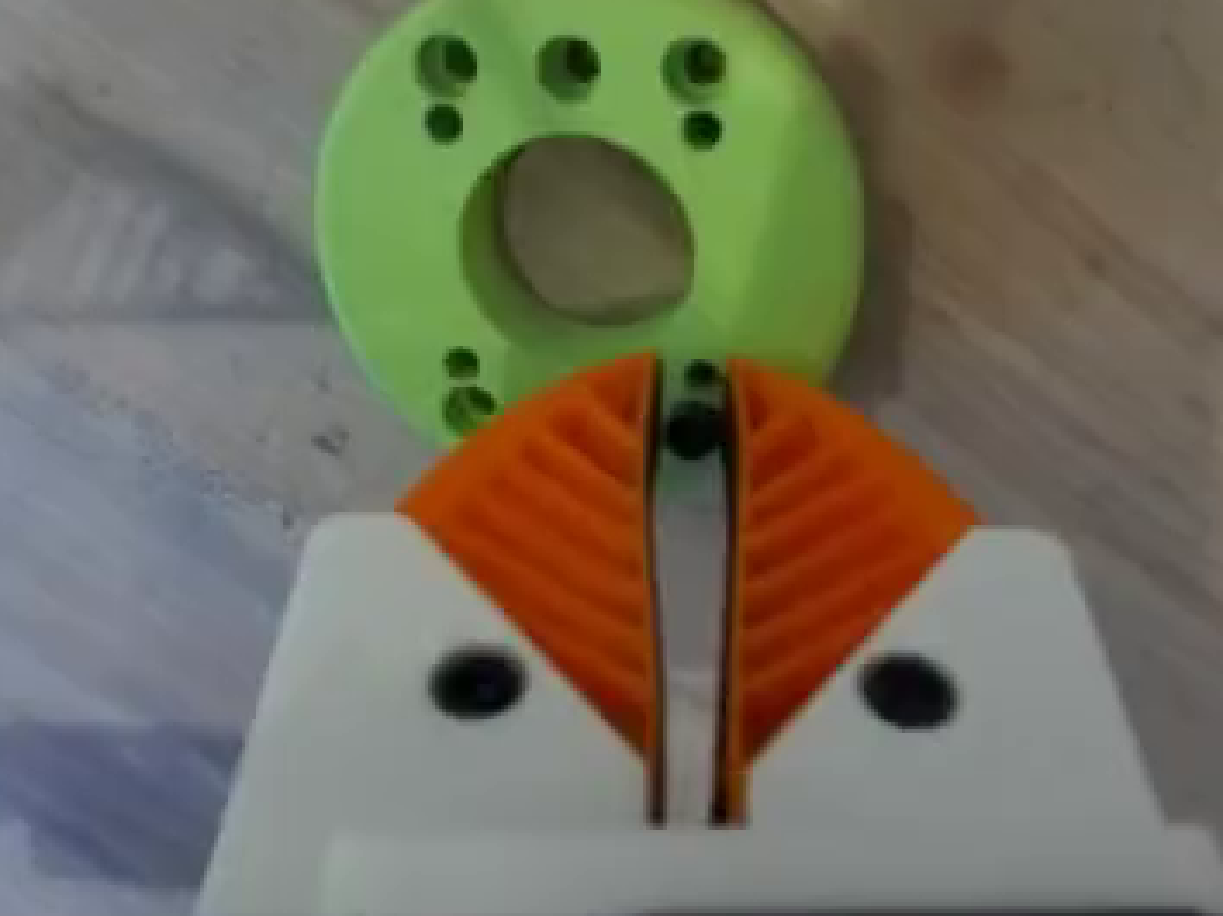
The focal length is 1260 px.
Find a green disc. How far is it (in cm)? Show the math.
Position in the image: (599, 46)
Edges: (318, 228), (847, 140)
Span in the image = sqrt((847 - 318)^2 + (228 - 140)^2) = 536 px
True span: about 8.4 cm
Distance from the camera = focal length * true span / span in the image = 1260 * 8.4 / 536 = 19.7 cm
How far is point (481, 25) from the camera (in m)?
0.190
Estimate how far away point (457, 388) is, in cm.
20.6
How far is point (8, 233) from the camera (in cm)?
24.1
